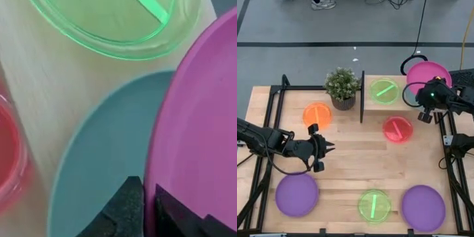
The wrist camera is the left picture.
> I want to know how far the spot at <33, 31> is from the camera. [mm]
189 millimeters
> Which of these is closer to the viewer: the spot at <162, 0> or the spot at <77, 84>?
the spot at <77, 84>
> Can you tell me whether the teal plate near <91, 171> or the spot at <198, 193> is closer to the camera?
the spot at <198, 193>
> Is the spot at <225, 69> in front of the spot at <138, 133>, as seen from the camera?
yes
